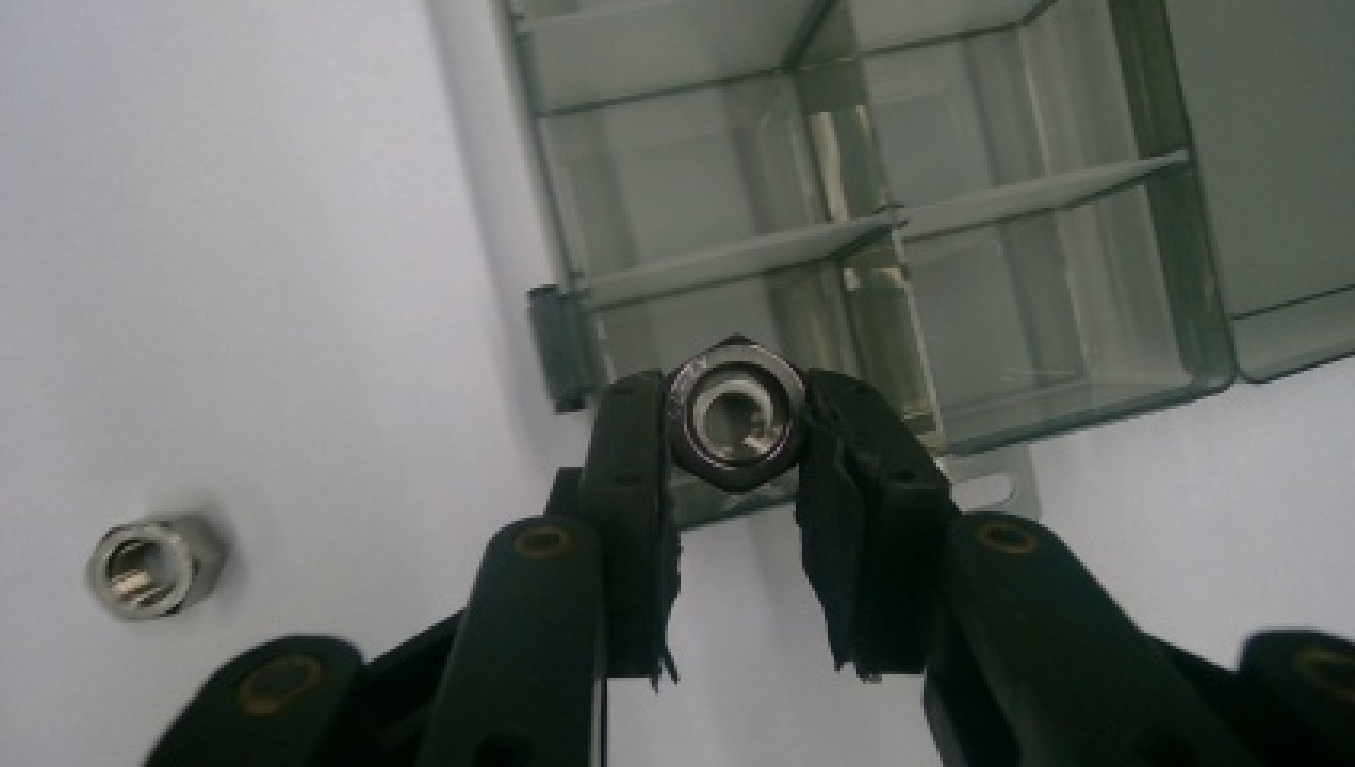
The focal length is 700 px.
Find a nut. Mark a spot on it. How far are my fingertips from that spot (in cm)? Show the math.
Where the fingertips would meet: at (731, 423), depth ~ 11.2 cm
Nut: at (158, 560), depth ~ 15.9 cm
Ahead = object depth - fingertip depth = 15.9 - 11.2 = 4.7 cm
Right of the fingertips ~ -12.8 cm
Down from the fingertips ~ 3.4 cm
Distance = sqrt(ahead**2 + right**2 + down**2) = sqrt(4.7**2 + (-12.8)**2 + 3.4**2) = 14.1 cm
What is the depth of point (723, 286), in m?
0.172
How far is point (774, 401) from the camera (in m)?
0.089
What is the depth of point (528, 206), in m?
0.168
